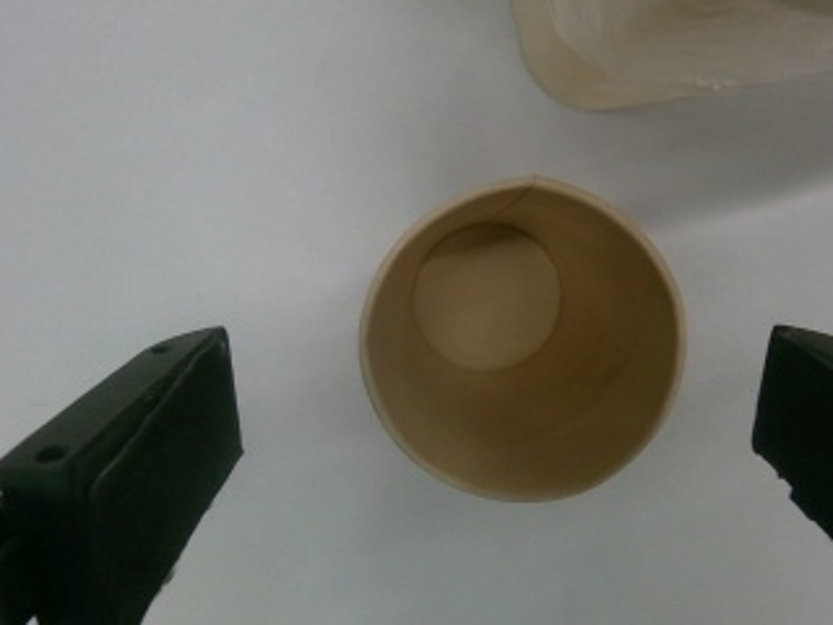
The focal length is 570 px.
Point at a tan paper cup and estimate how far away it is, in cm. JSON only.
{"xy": [521, 337], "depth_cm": 20.6}
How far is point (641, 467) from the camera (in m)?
0.220
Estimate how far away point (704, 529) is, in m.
0.227
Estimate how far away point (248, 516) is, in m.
0.218
